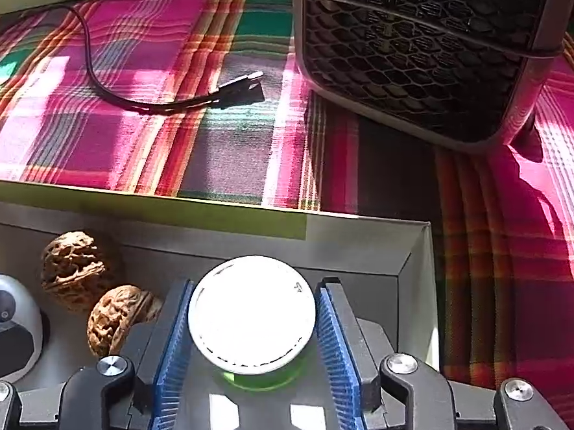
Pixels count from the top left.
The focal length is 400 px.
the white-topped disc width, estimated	3 centimetres
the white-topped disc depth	11 centimetres
